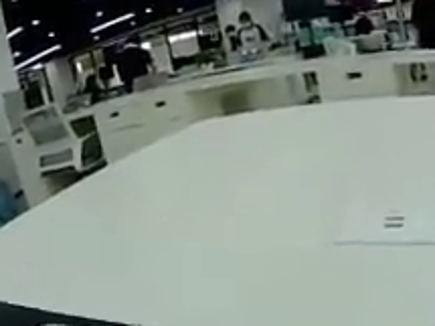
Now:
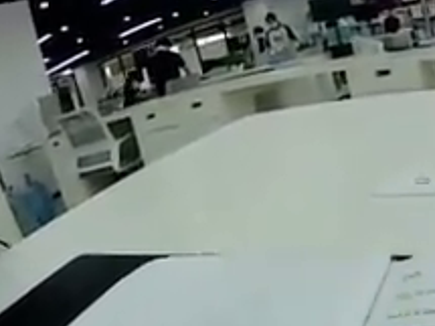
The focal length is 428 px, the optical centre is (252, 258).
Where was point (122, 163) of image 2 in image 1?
[84, 162]
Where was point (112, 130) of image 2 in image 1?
[74, 128]
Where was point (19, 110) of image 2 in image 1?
out of view
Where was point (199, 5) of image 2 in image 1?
[172, 1]
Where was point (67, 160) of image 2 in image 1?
[30, 159]
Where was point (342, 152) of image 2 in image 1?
[299, 173]
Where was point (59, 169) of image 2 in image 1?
[22, 167]
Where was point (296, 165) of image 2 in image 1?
[243, 187]
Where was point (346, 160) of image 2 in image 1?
[302, 185]
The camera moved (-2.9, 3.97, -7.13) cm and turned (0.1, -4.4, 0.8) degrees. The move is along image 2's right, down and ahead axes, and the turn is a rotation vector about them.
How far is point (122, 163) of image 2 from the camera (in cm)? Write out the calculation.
In image 1: (84, 162)
Lens distortion: too large to triangulate
Depth ≈ 298.9 cm
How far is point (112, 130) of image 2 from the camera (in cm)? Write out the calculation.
In image 1: (74, 128)
Lens distortion: too large to triangulate
Depth ≈ 304.6 cm
